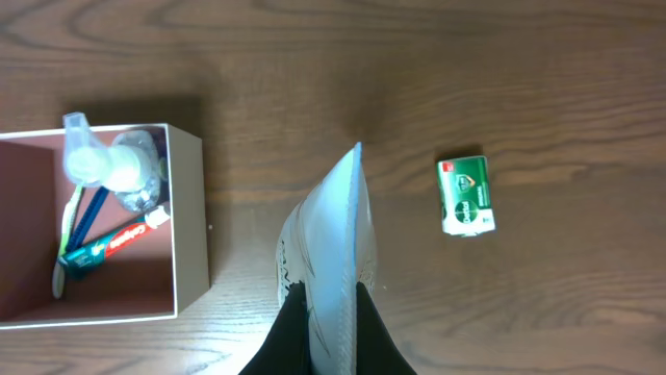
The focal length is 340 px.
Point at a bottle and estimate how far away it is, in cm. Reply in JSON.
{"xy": [119, 167], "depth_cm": 28.2}
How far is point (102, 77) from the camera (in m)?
0.423
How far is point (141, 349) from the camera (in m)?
0.414
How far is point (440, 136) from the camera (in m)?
0.418
